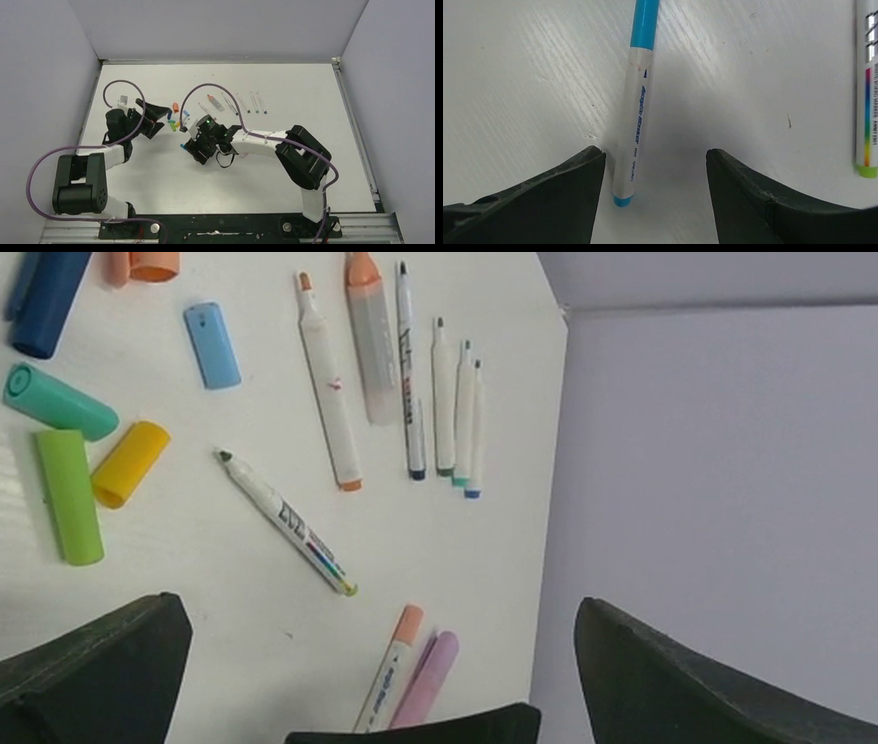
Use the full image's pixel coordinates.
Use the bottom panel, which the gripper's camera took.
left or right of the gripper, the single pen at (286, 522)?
left
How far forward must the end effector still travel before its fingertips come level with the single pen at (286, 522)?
11.4 centimeters
